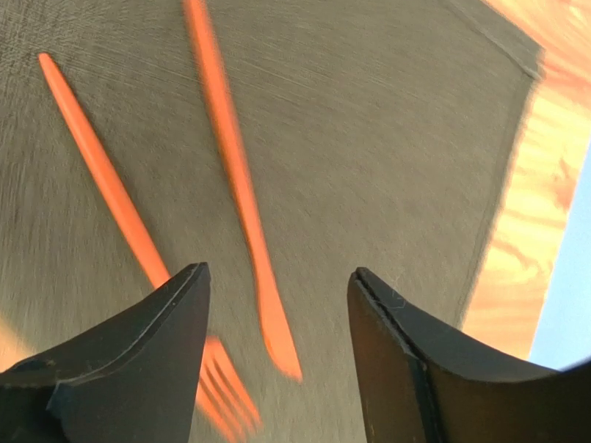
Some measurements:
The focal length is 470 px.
What's the camera depth reading for the spot at pixel column 65, row 62? [cm] 17.2 centimeters
Is the dark brown felt napkin at column 389, row 147 nearer to the point the photo was taken from than the utensils at column 230, row 169? Return a boolean. false
Relative to the camera, is the spot at pixel column 393, row 330 nearer than the spot at pixel column 34, row 256? Return a boolean. true
Is the spot at pixel column 421, row 362 nearer to the camera than the spot at pixel column 305, row 100, or the other way round? the spot at pixel column 421, row 362
Is the spot at pixel column 326, row 205 farther from the camera than the spot at pixel column 116, row 398? Return a boolean. true
